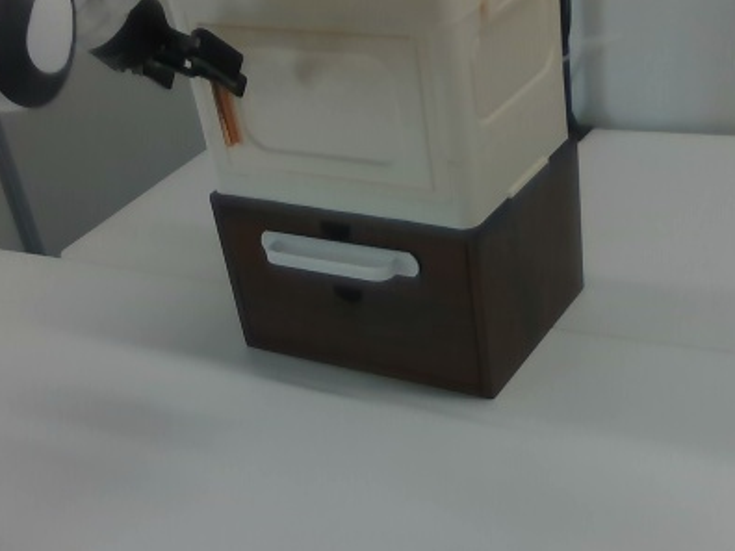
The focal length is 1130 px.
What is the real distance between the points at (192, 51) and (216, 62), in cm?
2.7
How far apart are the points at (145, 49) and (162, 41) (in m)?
0.02
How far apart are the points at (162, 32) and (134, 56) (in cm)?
3.4
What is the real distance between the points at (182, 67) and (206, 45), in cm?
4.4
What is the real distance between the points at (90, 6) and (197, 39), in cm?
11.6
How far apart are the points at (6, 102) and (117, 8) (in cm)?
14.6
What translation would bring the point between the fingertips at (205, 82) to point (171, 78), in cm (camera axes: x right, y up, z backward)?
-3.8, 0.8, -1.7
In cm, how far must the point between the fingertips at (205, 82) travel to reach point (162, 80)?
4.5
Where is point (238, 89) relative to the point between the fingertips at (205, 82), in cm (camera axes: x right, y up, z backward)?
3.8, -1.5, 2.9
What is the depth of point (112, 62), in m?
1.02
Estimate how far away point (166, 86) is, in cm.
115.9
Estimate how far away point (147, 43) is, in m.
1.01
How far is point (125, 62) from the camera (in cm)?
102.2
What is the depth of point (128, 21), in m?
0.99
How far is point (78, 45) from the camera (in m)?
0.98
